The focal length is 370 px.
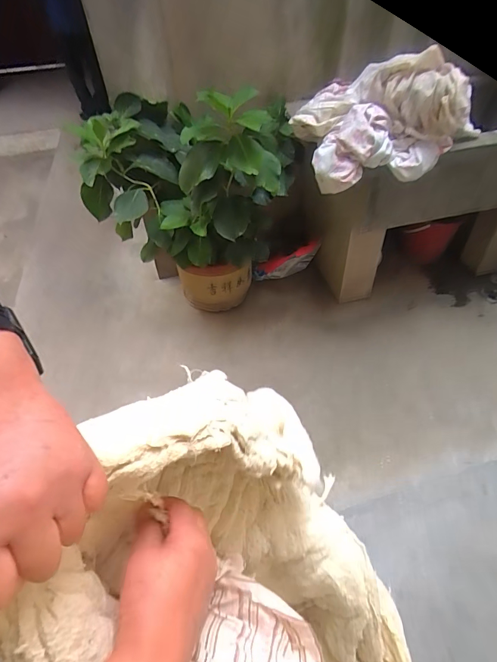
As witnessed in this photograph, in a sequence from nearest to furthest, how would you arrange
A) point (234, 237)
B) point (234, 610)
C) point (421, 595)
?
point (234, 610) < point (421, 595) < point (234, 237)

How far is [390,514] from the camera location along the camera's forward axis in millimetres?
1110

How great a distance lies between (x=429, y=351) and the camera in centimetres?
160.9

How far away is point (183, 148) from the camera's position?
1.474 meters

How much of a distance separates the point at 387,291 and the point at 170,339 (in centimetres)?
115.0

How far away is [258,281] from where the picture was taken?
79.99 inches

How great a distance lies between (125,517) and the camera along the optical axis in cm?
35.5

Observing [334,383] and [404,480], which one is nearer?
[404,480]

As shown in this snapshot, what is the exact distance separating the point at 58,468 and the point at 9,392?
61 millimetres

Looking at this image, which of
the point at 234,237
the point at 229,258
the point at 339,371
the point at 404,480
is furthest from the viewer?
the point at 339,371

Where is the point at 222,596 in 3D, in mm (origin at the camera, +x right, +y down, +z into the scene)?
(-30, 312, 434)

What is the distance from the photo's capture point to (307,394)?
1.612 m

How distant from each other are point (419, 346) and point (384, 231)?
0.535 m

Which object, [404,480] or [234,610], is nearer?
[234,610]

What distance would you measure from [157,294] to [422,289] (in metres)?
1.359

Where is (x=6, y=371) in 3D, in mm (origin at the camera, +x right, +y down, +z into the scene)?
(-161, 27, 246)

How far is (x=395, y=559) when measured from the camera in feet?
3.439

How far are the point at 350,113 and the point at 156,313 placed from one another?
4.089ft

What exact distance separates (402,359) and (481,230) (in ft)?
2.590

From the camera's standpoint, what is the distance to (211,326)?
6.274 ft

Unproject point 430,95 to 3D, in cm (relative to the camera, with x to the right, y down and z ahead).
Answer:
(54.2, -70.2, 110.1)

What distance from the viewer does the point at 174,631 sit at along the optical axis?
26.3 cm

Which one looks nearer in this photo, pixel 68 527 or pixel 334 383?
pixel 68 527
